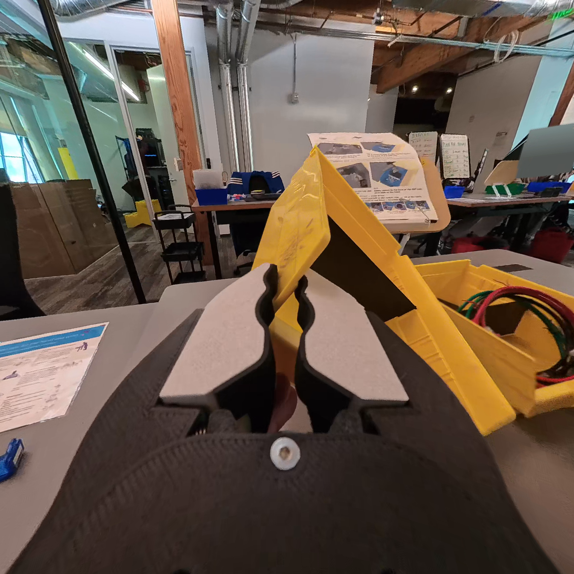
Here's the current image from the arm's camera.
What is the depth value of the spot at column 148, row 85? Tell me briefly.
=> It's about 11.2 ft away.
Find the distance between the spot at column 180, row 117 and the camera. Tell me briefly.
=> The depth is 7.3 ft.
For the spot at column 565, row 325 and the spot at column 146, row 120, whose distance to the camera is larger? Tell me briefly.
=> I'd go with the spot at column 146, row 120.
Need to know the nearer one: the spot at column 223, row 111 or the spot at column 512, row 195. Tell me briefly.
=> The spot at column 512, row 195, I think.
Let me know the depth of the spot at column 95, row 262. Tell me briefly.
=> Looks like 10.1 ft.
